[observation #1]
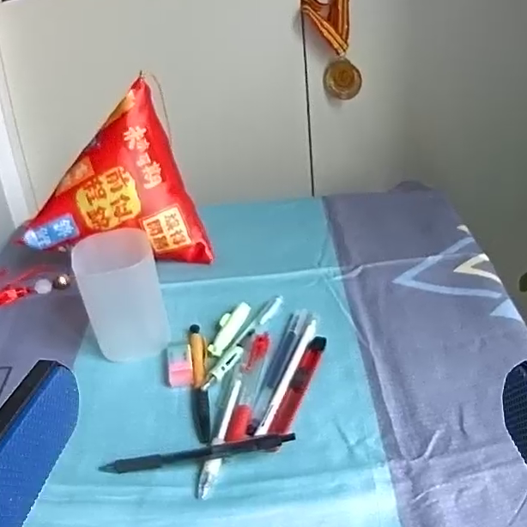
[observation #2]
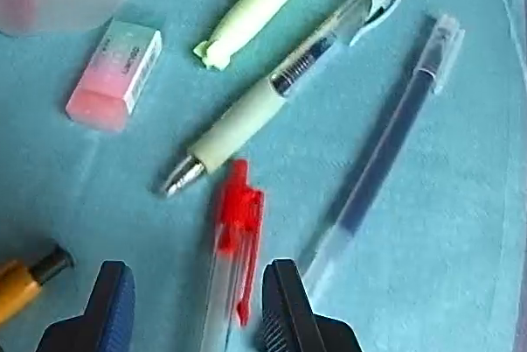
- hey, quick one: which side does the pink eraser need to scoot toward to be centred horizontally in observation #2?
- Right
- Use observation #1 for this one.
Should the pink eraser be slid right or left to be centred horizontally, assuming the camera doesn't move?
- Right
